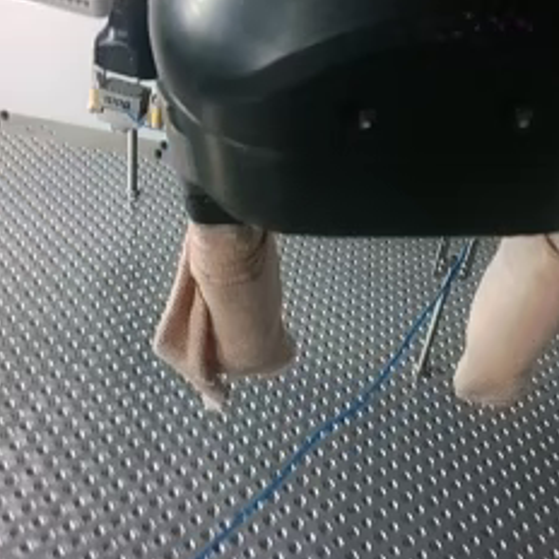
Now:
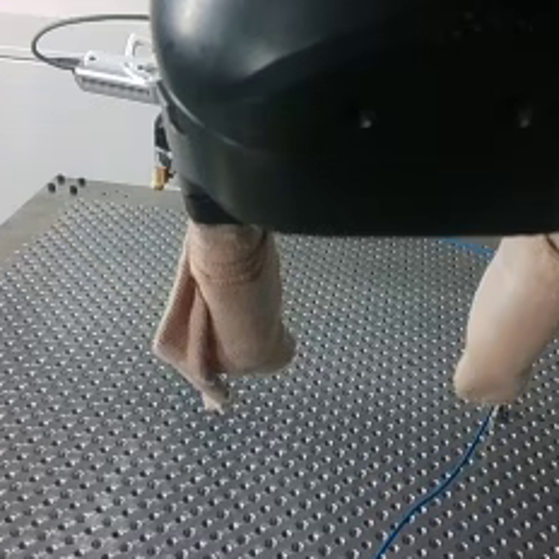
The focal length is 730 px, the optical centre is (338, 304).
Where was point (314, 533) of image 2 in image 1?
[236, 475]
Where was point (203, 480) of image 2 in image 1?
[125, 420]
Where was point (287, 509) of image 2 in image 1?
[211, 451]
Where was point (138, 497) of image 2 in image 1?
[56, 434]
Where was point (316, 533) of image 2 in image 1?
[239, 475]
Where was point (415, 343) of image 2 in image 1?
[345, 298]
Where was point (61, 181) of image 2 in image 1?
out of view
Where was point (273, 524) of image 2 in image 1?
[195, 464]
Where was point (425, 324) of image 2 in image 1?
[356, 280]
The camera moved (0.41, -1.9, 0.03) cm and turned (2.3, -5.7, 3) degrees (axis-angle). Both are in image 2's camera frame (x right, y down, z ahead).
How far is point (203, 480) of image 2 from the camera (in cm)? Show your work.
In image 1: (125, 420)
Lens distortion: small
Without the rotation = (125, 420) rotated by (-2.3, 5.7, -3) degrees = (207, 456)
Parallax in y = 456 - 480 = -24 px
Pixels from centre = 456 - 304 = 152 px
Depth = (focal length * move down - pixels from centre * move ahead) / parallax = (730 * (-1.9) - 152 * 0.03) / (-24) = (-1387 - 4.56) / (-24) = -1391.56 / (-24) = 58.0 cm
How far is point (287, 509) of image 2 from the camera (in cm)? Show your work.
In image 1: (211, 451)
Lens distortion: small
Without the rotation = (211, 451) rotated by (-2.3, 5.7, -3) degrees = (293, 484)
Parallax in y = 484 - 509 = -25 px
Pixels from centre = 484 - 304 = 180 px
Depth = (focal length * move down - pixels from centre * move ahead) / parallax = (730 * (-1.9) - 180 * 0.03) / (-25) = (-1387 - 5.4) / (-25) = -1392.4 / (-25) = 55.7 cm
